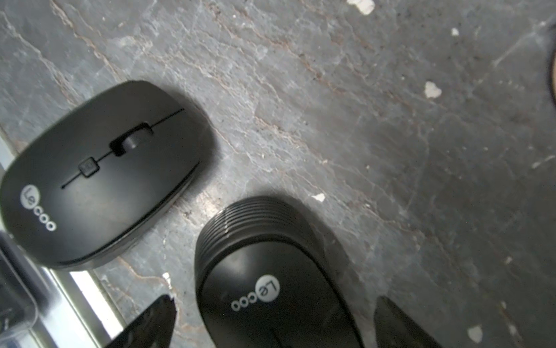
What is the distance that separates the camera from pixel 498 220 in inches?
4.24

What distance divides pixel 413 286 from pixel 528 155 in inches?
3.09

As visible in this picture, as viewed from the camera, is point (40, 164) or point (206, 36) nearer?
point (40, 164)

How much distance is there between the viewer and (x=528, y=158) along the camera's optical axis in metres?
0.106

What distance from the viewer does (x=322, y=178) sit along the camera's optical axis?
0.114 meters

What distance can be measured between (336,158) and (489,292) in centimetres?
9.5

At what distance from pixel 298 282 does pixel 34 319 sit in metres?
0.152

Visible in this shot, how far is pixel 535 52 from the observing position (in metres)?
0.105

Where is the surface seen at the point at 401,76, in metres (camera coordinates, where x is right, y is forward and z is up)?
(0.060, 0.110, 0.044)

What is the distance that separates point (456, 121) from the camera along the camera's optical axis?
10.8 centimetres

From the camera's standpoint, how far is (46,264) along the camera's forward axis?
0.097 m

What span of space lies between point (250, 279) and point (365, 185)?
2.68 inches

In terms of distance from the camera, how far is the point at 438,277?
0.110 m

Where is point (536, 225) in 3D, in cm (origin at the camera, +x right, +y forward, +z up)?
(12.2, 10.6, -2.2)

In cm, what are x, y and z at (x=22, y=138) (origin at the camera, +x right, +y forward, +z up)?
(-14.3, 12.6, 1.8)

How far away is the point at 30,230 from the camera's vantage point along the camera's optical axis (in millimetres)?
94

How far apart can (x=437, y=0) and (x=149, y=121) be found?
0.143 metres

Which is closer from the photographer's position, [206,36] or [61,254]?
[61,254]

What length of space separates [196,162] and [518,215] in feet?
0.503

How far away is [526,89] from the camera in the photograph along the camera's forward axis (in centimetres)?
10.6
